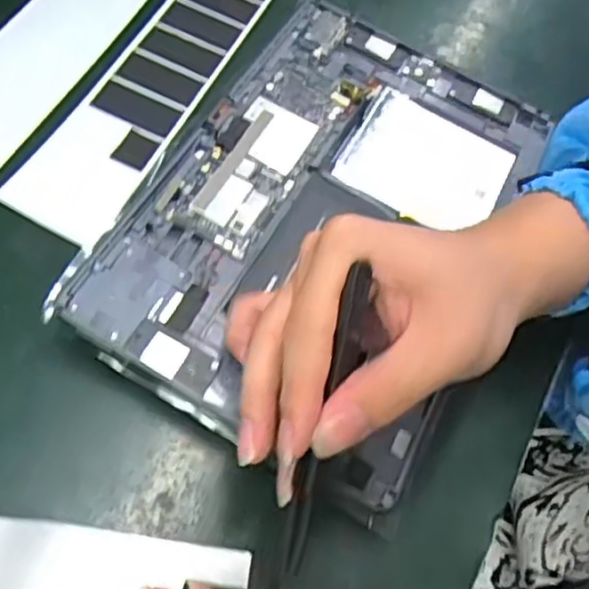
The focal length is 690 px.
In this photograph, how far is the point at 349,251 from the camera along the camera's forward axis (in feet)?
0.82

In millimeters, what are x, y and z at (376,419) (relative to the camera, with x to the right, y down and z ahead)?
(27, 41, 237)

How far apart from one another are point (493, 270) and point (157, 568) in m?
0.18

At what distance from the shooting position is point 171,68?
1.339 ft

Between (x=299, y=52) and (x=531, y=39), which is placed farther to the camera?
(x=531, y=39)

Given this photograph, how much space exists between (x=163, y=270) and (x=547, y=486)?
0.20 metres

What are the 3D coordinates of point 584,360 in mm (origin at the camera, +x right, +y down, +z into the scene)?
(133, 30, 332)

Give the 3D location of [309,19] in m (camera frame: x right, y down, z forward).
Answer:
(0.009, -0.166, 0.408)

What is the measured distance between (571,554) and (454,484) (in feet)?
0.25

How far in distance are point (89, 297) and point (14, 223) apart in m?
0.07

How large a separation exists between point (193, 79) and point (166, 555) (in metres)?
0.26

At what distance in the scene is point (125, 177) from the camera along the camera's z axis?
365mm

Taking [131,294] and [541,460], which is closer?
[131,294]

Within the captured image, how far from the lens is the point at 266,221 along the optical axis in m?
0.34

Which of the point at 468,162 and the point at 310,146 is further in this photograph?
the point at 468,162

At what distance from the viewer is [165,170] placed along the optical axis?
342mm

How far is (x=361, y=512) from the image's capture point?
0.953ft

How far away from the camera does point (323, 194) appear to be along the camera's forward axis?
35.3cm

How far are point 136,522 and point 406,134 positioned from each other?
0.850ft

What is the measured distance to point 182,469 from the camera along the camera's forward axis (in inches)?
12.05

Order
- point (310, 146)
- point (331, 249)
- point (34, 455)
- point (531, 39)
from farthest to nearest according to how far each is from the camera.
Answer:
point (531, 39) → point (310, 146) → point (34, 455) → point (331, 249)

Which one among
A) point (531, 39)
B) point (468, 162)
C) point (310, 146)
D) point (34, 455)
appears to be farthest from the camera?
point (531, 39)

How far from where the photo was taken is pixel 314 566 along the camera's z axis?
31.0cm
